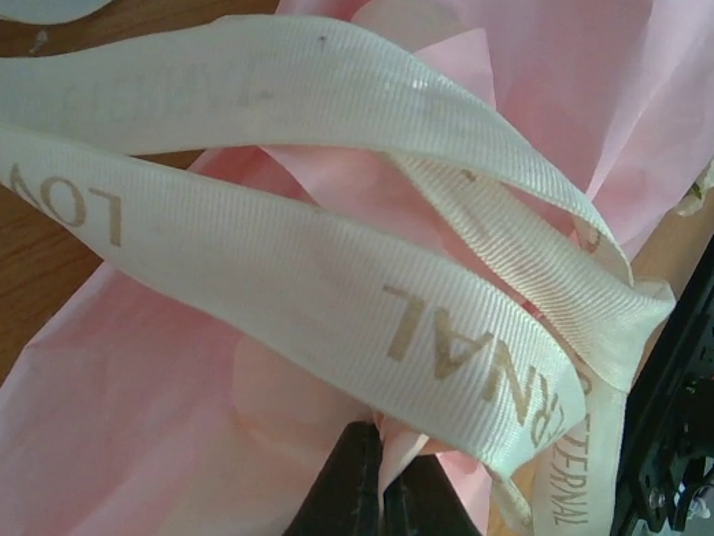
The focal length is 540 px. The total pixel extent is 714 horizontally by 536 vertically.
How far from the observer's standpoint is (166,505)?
160 mm

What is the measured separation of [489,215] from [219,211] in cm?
4.6

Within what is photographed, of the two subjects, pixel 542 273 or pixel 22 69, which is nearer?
pixel 542 273

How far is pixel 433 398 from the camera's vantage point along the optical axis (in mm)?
85

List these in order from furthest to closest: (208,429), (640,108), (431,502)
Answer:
(208,429) → (640,108) → (431,502)

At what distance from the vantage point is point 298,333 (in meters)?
0.091

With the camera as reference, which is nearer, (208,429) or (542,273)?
(542,273)

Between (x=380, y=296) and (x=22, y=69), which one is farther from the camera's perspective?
(x=22, y=69)

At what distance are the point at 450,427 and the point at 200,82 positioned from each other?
74 millimetres

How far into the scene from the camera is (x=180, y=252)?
0.091 meters

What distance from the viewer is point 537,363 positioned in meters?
0.089

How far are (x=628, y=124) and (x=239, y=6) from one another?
0.453ft

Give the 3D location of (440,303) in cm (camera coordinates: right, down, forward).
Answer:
(1.3, 0.6, 8.4)

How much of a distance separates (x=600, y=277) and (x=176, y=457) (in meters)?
0.134

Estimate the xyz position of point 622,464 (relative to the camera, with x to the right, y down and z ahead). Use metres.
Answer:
(0.193, 0.142, 0.382)

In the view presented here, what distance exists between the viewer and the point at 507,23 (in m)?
0.132

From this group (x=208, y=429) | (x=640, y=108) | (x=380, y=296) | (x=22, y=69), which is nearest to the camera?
(x=380, y=296)

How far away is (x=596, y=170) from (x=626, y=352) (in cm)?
4.0

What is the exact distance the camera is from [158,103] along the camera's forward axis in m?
0.099

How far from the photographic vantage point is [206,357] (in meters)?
0.168

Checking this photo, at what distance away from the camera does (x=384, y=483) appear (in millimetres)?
72

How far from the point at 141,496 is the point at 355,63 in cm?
14.1

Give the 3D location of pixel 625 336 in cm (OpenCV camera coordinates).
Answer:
(5.2, 1.3, 10.2)
